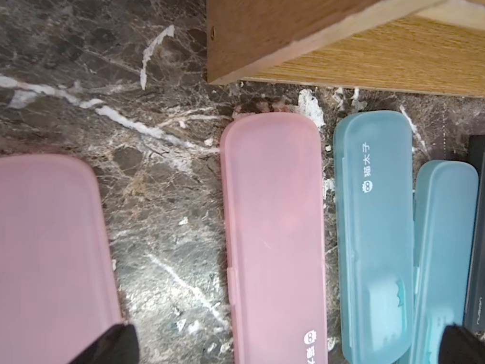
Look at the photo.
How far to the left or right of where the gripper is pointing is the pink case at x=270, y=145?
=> 12 millimetres left.
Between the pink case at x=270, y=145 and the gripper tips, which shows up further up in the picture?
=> The pink case at x=270, y=145.
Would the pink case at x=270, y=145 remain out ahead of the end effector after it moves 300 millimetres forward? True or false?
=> False.
